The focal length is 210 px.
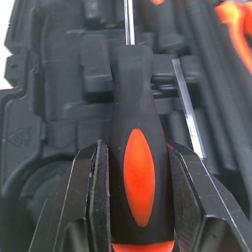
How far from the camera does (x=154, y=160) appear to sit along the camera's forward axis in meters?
0.076

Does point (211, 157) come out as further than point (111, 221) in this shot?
Yes

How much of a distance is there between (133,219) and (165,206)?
0.012 metres

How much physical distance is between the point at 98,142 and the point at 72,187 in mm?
29

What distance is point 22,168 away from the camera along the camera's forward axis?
11.8cm

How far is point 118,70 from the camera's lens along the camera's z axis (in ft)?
0.304

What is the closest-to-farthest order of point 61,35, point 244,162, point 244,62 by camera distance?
point 244,162 → point 244,62 → point 61,35

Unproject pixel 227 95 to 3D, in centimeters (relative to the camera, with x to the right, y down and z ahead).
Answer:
(6.4, -1.9, 13.2)

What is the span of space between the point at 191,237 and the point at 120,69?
0.229ft

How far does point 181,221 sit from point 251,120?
8.9 centimetres

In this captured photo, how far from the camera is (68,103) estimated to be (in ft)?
0.480

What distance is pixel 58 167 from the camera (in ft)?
0.403

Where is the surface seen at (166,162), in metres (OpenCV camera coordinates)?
(0.015, 0.014, 0.080)

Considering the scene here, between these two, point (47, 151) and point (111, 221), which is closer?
point (111, 221)

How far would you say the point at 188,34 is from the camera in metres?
0.156

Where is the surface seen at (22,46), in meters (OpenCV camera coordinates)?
(-0.075, -0.058, 0.145)

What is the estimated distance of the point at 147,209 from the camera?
0.072m

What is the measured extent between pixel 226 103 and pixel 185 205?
0.285 ft

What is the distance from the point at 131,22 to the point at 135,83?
0.155 feet

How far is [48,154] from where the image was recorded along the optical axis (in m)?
0.125

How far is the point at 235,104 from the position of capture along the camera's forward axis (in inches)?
5.11

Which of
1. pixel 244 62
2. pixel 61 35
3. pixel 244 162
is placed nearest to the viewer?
pixel 244 162

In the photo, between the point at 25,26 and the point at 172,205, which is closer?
the point at 172,205
